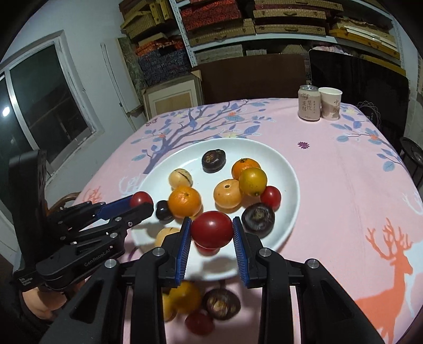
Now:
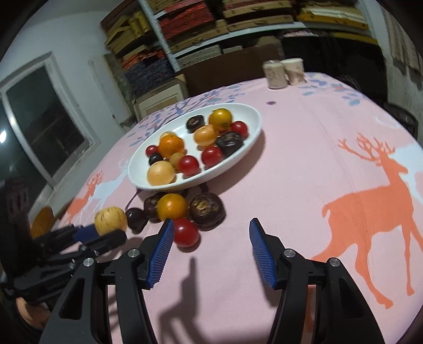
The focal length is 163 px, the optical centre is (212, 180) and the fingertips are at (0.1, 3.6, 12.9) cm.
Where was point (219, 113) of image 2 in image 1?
[251, 176]
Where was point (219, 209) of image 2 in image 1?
[236, 311]
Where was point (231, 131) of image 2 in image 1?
[261, 202]
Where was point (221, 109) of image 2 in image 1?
[253, 166]
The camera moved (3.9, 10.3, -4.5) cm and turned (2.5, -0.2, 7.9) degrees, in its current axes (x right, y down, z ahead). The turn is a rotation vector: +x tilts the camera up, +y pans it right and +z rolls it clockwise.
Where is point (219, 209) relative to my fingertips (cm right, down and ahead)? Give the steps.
Match in image 1: (236, 311)
Lens distortion: too large to triangulate
Depth ~ 16.8 cm
Right of the camera = (x - centre x) * depth / focal length = (219 - 212) * 16.8 / 163 = 0.7 cm
Down from the camera = (y - centre y) * depth / focal length = (209 - 180) * 16.8 / 163 = 3.0 cm
Offset = (right, down, depth) - fingertips = (0.7, 3.0, 16.8) - (0.1, 3.6, 12.9) = (0.6, -0.6, 3.9) cm
Between the fingers? no
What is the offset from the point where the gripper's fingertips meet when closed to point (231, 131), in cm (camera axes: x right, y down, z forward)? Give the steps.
Match in image 1: (261, 202)
Lens distortion: small
Without the rotation = (261, 202) rotated by (-2.5, 0.2, -7.9) degrees = (265, 202)
Shift in y = 202 - 131 = 71 px
Pixels from centre = 202 - 180 = 22 px
Depth = (focal length * move down - pixels from centre * move ahead) / shift = (163 * 10.3 - 22 * (-4.5)) / 71 = (1678.9 - (-99)) / 71 = 1777.9 / 71 = 25.0 cm
Right of the camera ~ 3.0 cm
Down from the camera ~ -7.8 cm
Offset = (right, down, depth) - fingertips = (3.0, -7.8, 25.0) - (0.1, 3.6, 12.9) = (2.9, -11.4, 12.1) cm
Between the fingers? no
